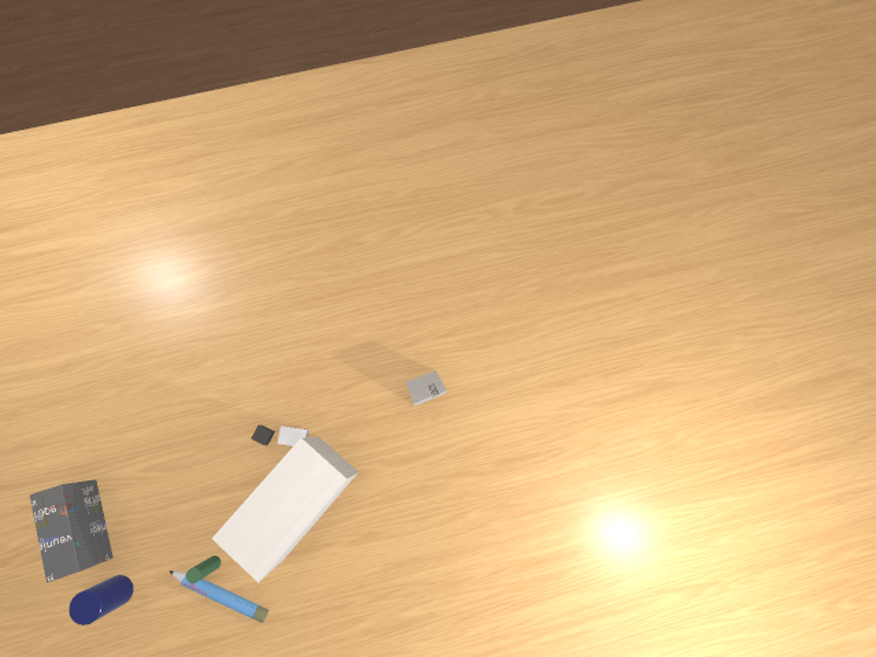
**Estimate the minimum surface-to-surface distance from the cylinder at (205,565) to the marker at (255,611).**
0.013 metres.

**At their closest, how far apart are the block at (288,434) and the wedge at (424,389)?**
0.156 metres.

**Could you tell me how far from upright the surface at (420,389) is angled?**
27°.

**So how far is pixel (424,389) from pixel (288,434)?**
0.208 metres.

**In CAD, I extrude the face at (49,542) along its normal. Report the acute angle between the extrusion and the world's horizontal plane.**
90°.

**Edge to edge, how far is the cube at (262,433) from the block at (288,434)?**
0.010 metres.

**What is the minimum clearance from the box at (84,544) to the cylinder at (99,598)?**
0.024 metres.

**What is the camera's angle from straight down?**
10°.

